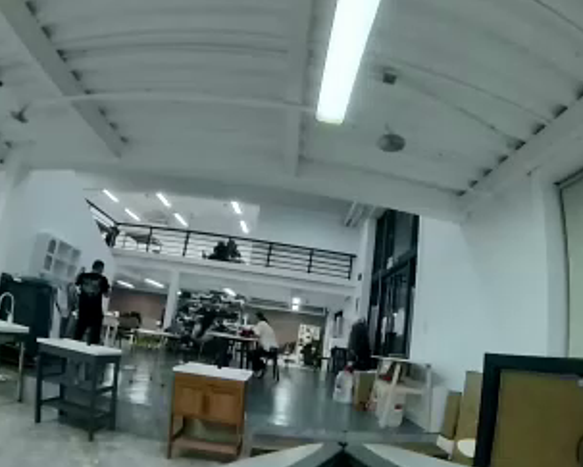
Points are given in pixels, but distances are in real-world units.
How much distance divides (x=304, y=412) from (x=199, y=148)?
3072 millimetres

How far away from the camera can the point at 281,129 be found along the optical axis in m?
2.623

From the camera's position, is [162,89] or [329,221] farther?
[329,221]

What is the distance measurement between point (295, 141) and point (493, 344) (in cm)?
244.8

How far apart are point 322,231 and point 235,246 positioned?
162.3cm

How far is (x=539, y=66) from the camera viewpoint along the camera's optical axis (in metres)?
1.356

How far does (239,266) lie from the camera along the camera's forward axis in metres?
5.264

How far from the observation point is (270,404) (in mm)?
3056

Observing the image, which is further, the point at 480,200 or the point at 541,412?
the point at 480,200

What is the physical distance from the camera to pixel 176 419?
2.212 metres

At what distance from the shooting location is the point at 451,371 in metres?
2.476

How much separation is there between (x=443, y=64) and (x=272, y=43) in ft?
3.512

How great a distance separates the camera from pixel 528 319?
5.393 ft

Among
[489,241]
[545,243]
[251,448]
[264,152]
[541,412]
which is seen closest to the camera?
[541,412]

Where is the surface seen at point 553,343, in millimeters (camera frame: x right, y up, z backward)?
(1785, -672, -1396)

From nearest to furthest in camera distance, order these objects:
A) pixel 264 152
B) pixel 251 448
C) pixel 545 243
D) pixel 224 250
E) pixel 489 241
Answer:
pixel 545 243
pixel 251 448
pixel 489 241
pixel 264 152
pixel 224 250

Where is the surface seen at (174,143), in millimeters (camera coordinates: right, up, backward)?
(-1217, 959, -3032)

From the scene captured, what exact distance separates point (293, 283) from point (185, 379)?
3.248m

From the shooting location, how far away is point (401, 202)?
292.6 centimetres

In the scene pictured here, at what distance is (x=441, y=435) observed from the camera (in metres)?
2.150

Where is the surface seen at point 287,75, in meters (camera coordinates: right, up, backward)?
(-0.045, 1.020, -1.850)

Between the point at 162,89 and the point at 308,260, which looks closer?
the point at 162,89

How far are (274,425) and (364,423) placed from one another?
99.7 centimetres
